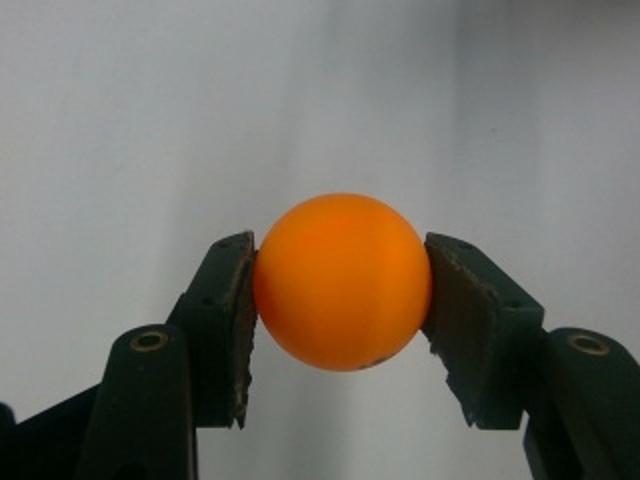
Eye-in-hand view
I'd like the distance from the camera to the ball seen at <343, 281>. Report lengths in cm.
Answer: From where the picture was taken, the ball seen at <343, 281> is about 7.5 cm away.
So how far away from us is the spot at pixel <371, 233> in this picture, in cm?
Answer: From where the picture was taken, the spot at pixel <371, 233> is about 7.8 cm away.
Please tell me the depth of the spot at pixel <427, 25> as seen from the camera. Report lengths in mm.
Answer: The spot at pixel <427, 25> lies at roughly 258 mm from the camera.
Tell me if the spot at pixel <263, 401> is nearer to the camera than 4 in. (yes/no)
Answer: no
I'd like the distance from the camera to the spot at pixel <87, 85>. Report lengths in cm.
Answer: The spot at pixel <87, 85> appears at a camera distance of 29.2 cm.
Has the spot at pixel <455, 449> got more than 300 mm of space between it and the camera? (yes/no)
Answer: no
